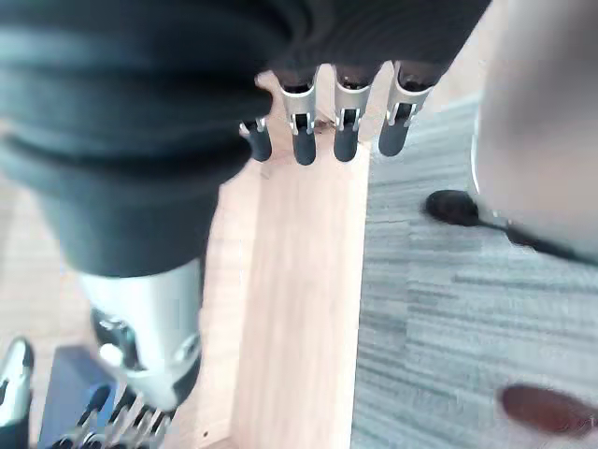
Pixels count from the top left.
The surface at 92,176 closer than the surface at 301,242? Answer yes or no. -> yes
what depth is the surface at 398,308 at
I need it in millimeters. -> 556 millimetres
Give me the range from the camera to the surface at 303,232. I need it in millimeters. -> 576 millimetres
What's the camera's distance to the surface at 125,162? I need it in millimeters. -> 63 millimetres
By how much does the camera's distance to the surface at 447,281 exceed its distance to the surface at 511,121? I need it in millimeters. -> 372 millimetres
